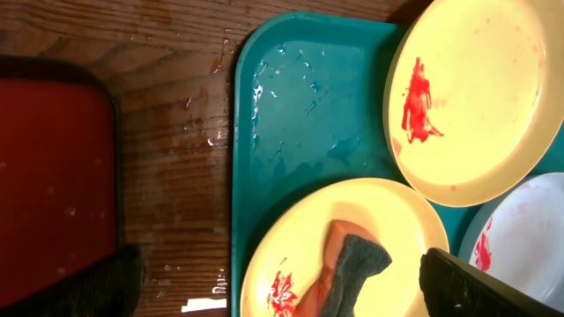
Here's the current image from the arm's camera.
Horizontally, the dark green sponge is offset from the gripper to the right.
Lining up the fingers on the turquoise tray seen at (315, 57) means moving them 25 millimeters right and 47 millimeters up.
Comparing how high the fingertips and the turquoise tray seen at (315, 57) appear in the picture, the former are lower.
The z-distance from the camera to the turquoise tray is 213 millimeters.
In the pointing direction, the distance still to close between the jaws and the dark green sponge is 90 millimeters.
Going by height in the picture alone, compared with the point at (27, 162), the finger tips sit lower.
